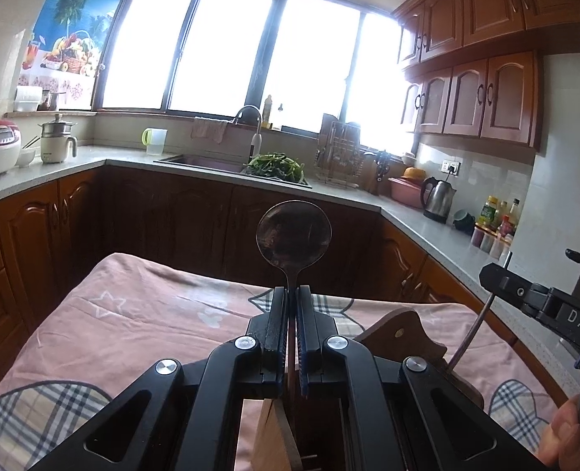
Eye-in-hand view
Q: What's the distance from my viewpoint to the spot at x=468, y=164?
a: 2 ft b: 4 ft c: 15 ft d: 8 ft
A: b
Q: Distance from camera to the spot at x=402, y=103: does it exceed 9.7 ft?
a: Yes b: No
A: b
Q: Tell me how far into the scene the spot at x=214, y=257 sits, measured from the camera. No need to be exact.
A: 4 ft
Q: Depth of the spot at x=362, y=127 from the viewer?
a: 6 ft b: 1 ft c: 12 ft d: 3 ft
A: a
